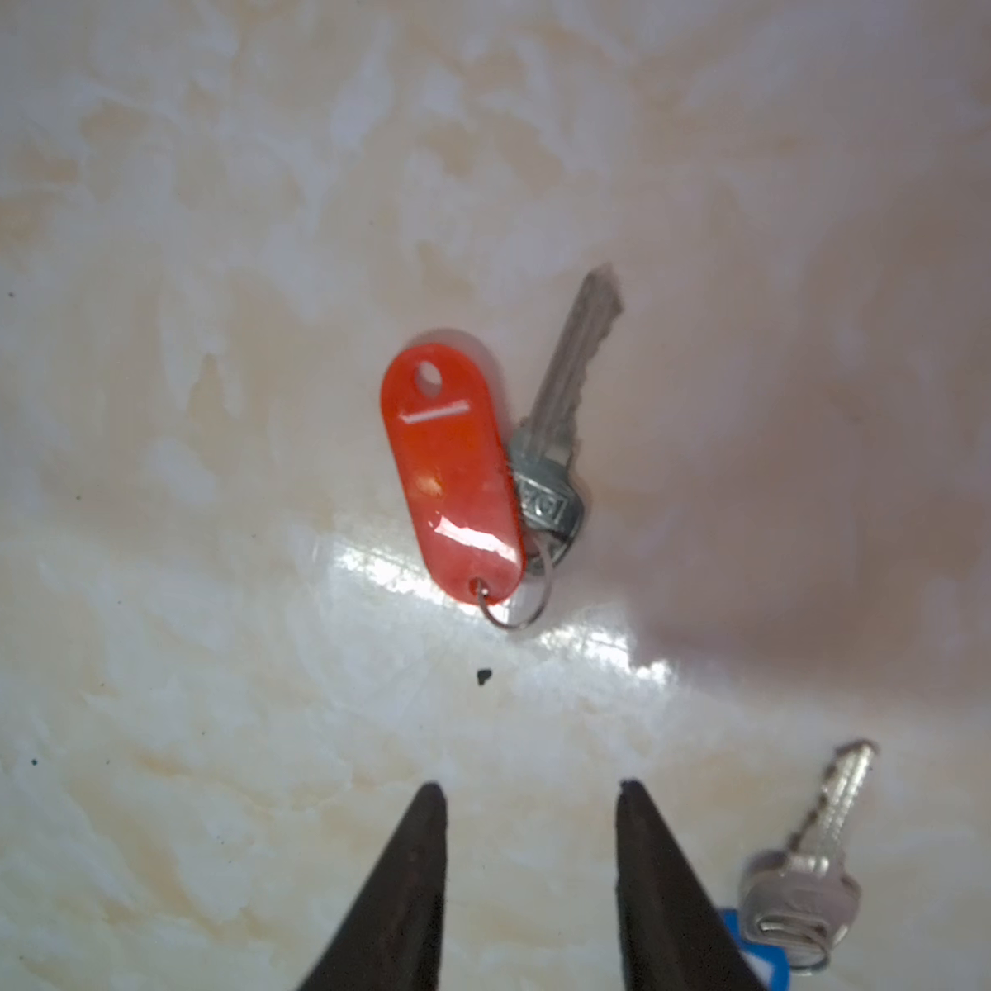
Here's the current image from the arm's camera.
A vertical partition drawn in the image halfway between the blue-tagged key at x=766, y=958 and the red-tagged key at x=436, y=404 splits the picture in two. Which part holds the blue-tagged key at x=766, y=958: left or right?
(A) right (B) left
(A) right
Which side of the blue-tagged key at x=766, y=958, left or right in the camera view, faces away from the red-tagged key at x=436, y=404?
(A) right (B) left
(A) right
